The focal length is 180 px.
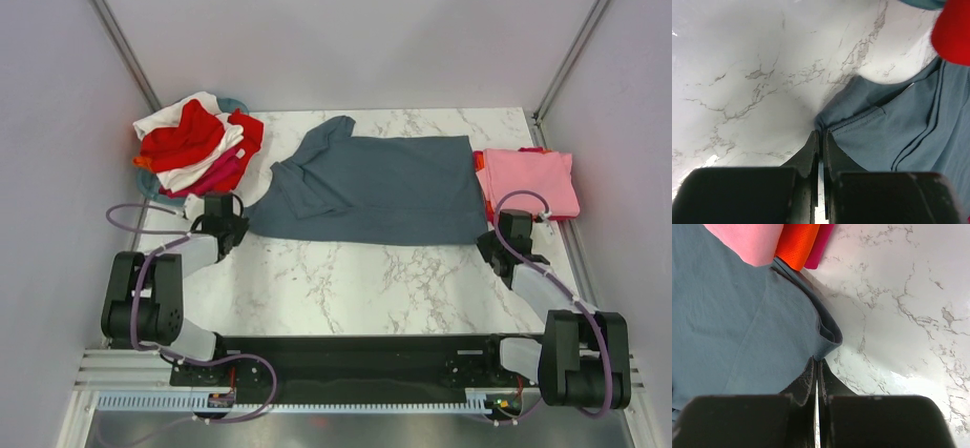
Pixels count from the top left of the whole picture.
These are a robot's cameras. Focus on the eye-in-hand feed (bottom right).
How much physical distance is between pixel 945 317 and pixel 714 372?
338 millimetres

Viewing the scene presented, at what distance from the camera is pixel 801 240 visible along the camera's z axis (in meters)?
0.119

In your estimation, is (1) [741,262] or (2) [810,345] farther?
(1) [741,262]

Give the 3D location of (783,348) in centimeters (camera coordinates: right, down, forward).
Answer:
(-4.2, 1.4, 20.8)

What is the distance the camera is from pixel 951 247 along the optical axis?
4.40 inches

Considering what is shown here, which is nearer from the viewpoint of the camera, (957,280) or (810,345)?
(957,280)

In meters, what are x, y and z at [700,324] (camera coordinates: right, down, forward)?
(-0.205, -0.020, 0.309)

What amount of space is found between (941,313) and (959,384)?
2.05 inches

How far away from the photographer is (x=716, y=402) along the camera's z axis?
3.3 centimetres

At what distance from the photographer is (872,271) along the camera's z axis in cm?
13.9

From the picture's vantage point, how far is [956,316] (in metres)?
0.118

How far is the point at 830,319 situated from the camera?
0.527 ft

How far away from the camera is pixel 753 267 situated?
205mm

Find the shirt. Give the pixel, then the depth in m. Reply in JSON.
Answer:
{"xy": [732, 327], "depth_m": 0.258}

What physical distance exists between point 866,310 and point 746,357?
182 millimetres

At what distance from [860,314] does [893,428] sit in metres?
0.129

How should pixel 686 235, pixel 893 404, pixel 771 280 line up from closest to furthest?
pixel 893 404, pixel 771 280, pixel 686 235

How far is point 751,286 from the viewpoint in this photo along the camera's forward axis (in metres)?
0.217
